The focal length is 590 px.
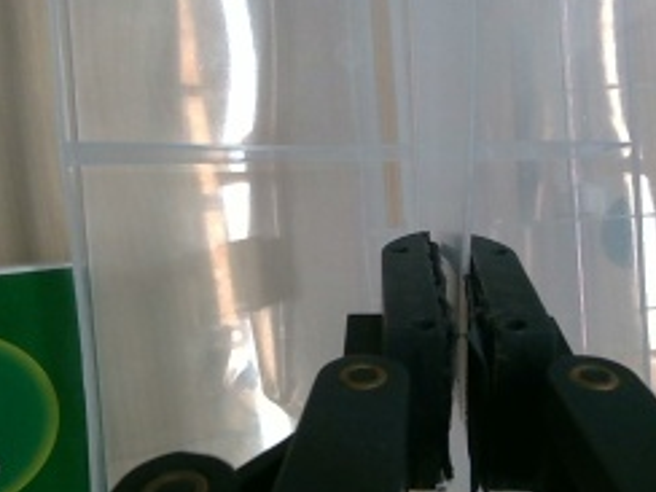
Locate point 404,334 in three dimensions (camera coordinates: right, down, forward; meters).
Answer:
(0.011, 0.012, 0.081)

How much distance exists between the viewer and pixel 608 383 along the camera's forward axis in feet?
0.230

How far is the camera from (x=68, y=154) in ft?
0.851

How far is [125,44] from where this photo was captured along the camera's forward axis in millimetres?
264

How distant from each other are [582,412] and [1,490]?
177 mm

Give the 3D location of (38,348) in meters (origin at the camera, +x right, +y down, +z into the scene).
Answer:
(-0.085, 0.030, 0.183)

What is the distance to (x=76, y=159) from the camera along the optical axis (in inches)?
10.21

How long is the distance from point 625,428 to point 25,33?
0.899ft

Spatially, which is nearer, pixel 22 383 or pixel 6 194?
pixel 22 383

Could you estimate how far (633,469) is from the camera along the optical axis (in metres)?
0.055

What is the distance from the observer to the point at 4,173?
0.836ft

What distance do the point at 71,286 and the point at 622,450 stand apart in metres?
0.168

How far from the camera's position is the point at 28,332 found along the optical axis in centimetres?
18.2

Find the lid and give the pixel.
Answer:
(455, 205)

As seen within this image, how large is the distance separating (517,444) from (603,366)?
0.017m

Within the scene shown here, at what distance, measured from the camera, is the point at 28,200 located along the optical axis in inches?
10.15
